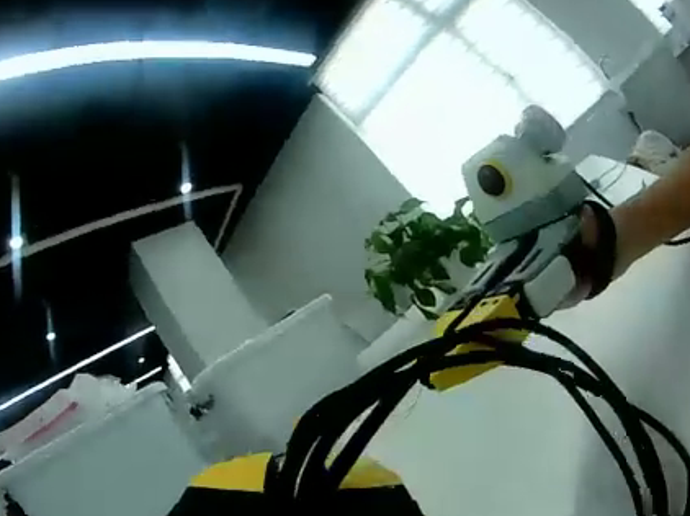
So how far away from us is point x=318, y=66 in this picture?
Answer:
Looks like 274.0 cm.
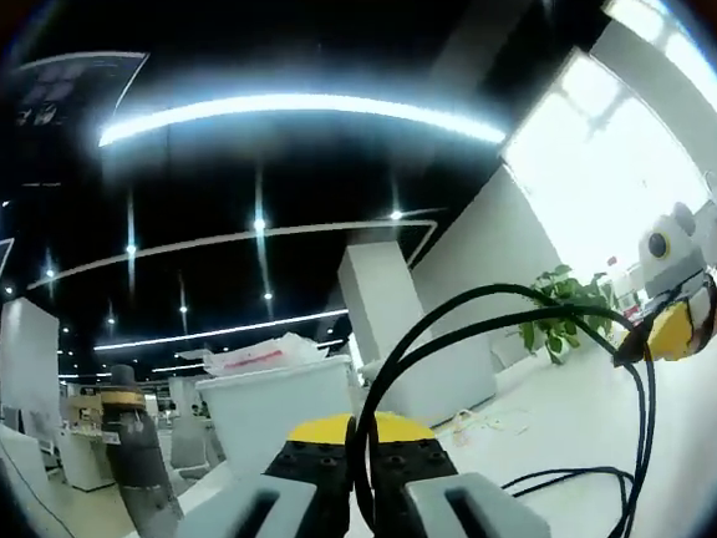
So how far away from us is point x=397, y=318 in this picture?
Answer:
Looks like 307.5 cm.
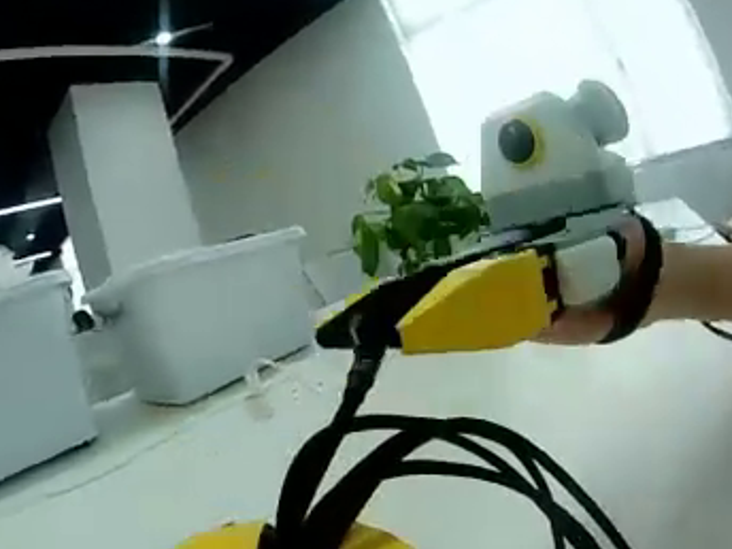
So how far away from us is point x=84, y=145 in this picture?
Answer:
Looks like 248.4 cm.
